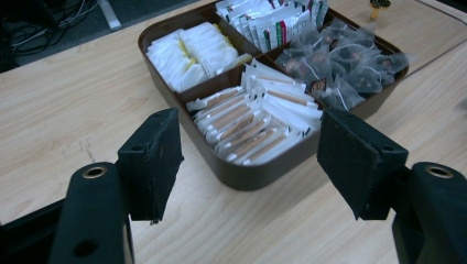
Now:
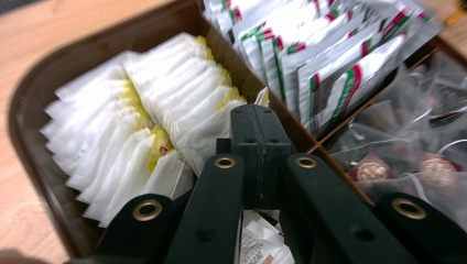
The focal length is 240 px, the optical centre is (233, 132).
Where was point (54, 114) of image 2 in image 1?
[150, 49]
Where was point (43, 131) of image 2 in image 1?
[146, 53]
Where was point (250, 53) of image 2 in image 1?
[236, 25]
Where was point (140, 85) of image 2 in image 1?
[185, 40]
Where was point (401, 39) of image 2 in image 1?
[308, 10]
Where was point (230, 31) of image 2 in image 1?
[227, 16]
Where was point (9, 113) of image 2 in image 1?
[138, 41]
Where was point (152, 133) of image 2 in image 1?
[190, 59]
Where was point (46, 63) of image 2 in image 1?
[150, 28]
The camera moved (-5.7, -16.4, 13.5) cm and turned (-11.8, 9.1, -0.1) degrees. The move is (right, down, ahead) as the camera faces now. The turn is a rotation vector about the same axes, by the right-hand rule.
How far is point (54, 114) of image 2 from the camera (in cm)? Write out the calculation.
In image 1: (150, 49)
Lens distortion: small
With the camera's turn undone = (150, 49) rotated by (11.8, -9.1, 0.1) degrees = (93, -21)
Parallax in y = -21 − 114 = -135 px
Pixels from centre = -21 − 132 = -153 px
Depth = (focal length × move down − pixels from centre × move ahead) / parallax = (240 × (-16.4) − (-153) × 13.5) / (-135) = (-3936 − (-2065.5)) / (-135) = -1870.5 / (-135) = 13.9 cm
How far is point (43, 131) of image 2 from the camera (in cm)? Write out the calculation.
In image 1: (146, 53)
Lens distortion: small
With the camera's turn undone = (146, 53) rotated by (11.8, -9.1, 0.1) degrees = (88, -16)
Parallax in y = -16 − 131 = -147 px
Pixels from centre = -16 − 132 = -148 px
Depth = (focal length × move down − pixels from centre × move ahead) / parallax = (240 × (-16.4) − (-148) × 13.5) / (-147) = (-3936 − (-1998)) / (-147) = -1938 / (-147) = 13.2 cm
